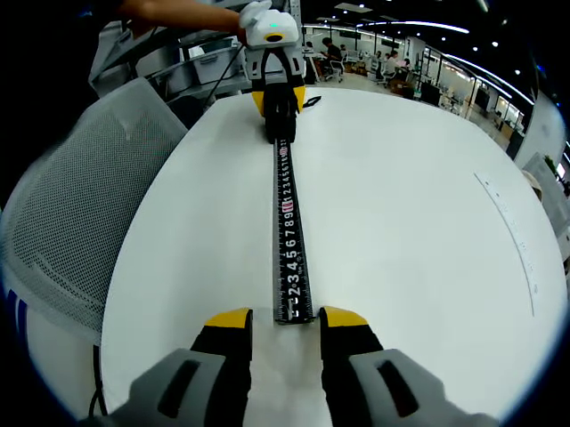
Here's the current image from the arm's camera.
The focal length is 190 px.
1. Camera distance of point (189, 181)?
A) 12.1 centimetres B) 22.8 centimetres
B
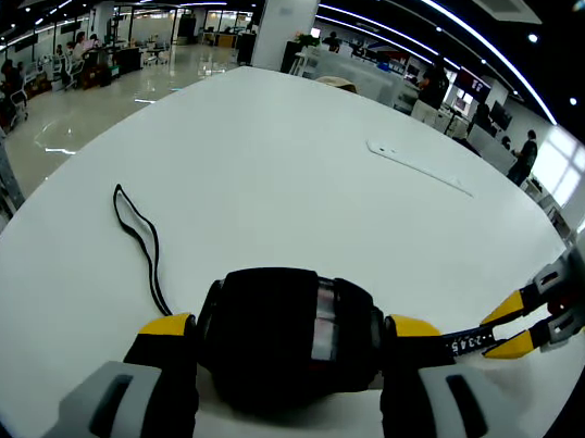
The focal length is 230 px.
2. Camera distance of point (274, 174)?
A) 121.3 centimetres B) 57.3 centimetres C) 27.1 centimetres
C
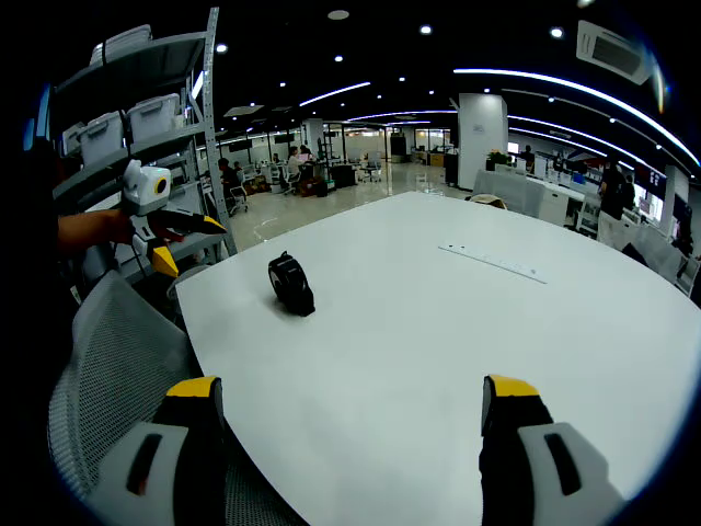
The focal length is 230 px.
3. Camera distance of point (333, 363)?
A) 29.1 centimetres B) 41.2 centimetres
A
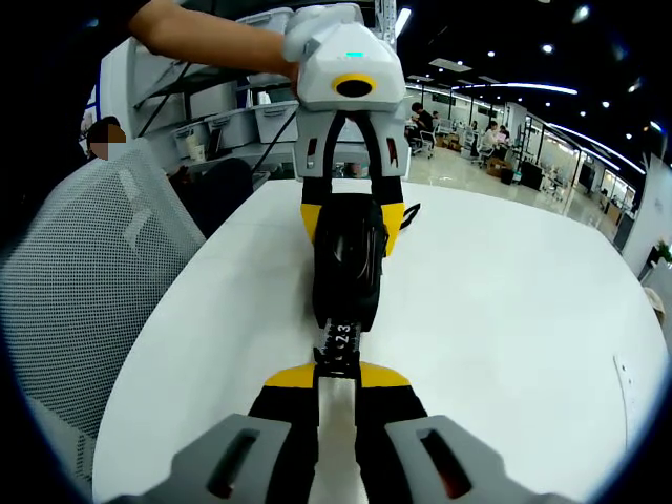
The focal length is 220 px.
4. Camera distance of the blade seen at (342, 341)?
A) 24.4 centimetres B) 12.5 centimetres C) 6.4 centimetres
B
